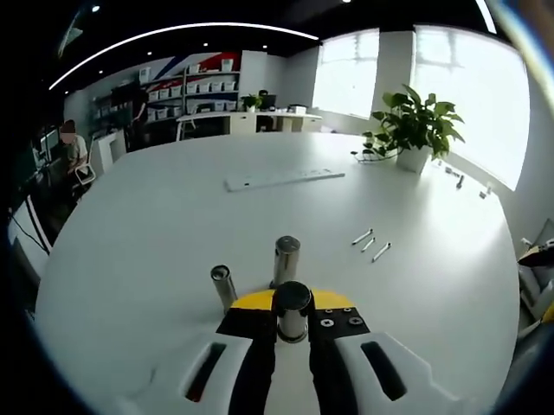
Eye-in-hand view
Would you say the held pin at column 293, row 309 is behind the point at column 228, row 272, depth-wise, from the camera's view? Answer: no
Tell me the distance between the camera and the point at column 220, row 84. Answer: Roughly 385.9 cm from the viewpoint.
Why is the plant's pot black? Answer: It isn't; the pot is white.
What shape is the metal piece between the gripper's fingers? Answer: Cylindrical
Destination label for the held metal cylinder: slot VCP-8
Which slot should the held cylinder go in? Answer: The held cylinder should go in slot VCP-8.
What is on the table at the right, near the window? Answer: It is a leafy green potted plant.
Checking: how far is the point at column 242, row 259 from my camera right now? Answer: It's 20.1 cm away.
